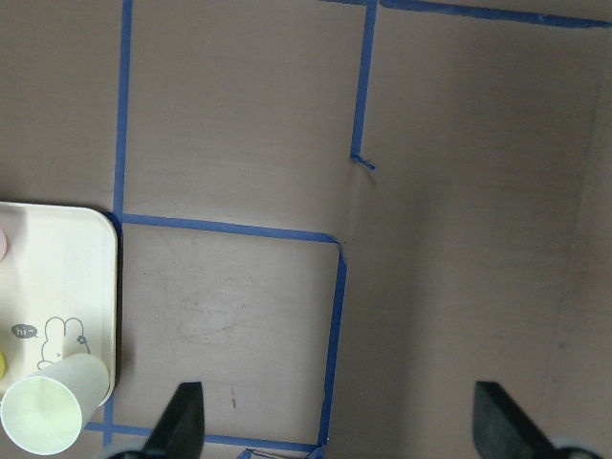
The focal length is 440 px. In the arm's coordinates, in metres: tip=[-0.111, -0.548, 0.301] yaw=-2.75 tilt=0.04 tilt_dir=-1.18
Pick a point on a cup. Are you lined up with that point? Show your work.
Cup: at (48, 406)
Where the gripper would land: (322, 264)
Offset right in the image ~ -0.291 m
Offset up in the image ~ -0.141 m
Image right, in the arm's axes = (cos(yaw), sin(yaw)) = (cos(-2.75), sin(-2.75)) = (-0.924, -0.382)
Image up, in the arm's axes = (-sin(yaw), cos(yaw)) = (0.382, -0.924)
Move = offset right * image right + offset up * image up = -0.291 * (-0.924, -0.382) + (-0.141) * (0.382, -0.924) = (0.215, 0.241) m
New position = tip + move = (-0.111, -0.548) + (0.215, 0.241) = (0.104, -0.307) m
Length of the move = sqrt(0.215**2 + 0.241**2) = 0.323 m
Lined up (within 0.02 m)? 0.323 >= 0.02, so no
